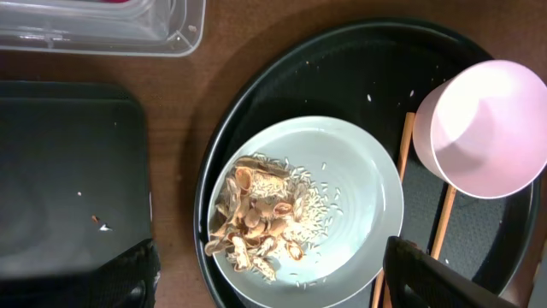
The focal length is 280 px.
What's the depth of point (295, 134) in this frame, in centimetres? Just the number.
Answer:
25.4
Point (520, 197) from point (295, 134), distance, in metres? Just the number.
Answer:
0.272
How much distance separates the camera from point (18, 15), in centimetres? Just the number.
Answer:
20.3
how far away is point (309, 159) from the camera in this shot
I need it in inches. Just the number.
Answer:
10.4
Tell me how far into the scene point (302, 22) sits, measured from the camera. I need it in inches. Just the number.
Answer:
9.9
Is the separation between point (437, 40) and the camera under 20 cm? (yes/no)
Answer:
no
